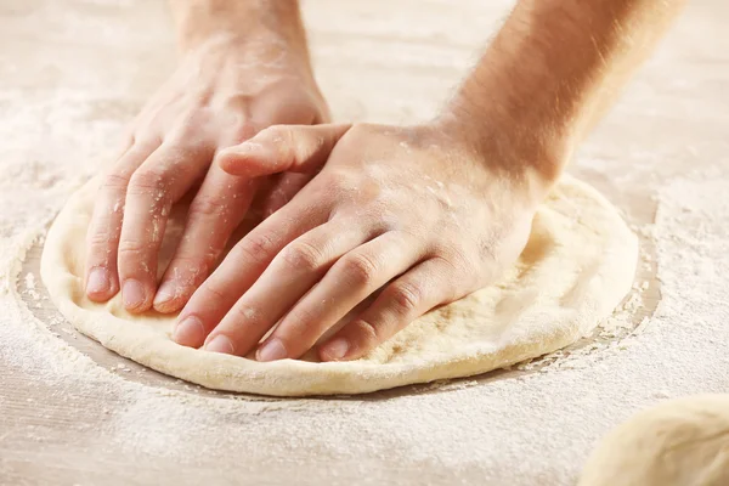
Judging from the image, the pizza dough @ (425, 348) is about 270 mm long.
